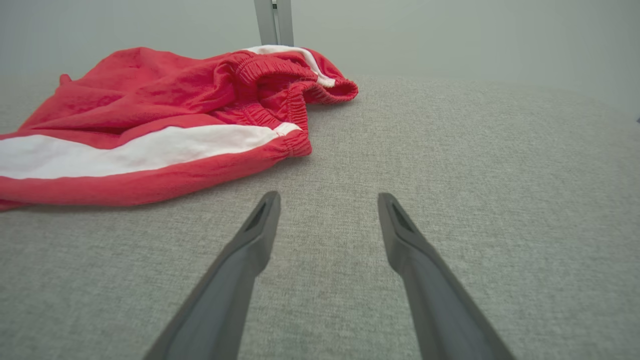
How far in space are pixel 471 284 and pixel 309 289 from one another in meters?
0.081

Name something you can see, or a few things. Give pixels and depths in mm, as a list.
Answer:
- elastic waistband (294, 115): 199 mm

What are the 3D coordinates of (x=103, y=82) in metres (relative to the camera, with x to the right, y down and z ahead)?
(-0.200, -0.090, 0.222)

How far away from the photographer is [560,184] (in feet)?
0.555

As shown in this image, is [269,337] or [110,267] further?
[110,267]

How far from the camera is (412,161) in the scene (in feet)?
0.602

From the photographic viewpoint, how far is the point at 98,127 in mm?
178

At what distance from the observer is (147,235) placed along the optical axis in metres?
0.140

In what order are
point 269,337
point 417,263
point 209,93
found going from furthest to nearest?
point 209,93 → point 269,337 → point 417,263

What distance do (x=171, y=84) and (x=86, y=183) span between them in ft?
0.307

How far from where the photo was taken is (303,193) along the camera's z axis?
161 millimetres

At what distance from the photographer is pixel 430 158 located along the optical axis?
186 mm

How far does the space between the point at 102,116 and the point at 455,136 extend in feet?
0.904

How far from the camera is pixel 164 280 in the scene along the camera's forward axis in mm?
123

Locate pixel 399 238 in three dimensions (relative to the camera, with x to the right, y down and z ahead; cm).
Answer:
(2.6, 2.0, 8.1)

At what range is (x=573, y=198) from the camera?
0.160 meters

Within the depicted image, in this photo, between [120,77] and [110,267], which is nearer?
[110,267]

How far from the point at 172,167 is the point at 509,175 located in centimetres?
22.8
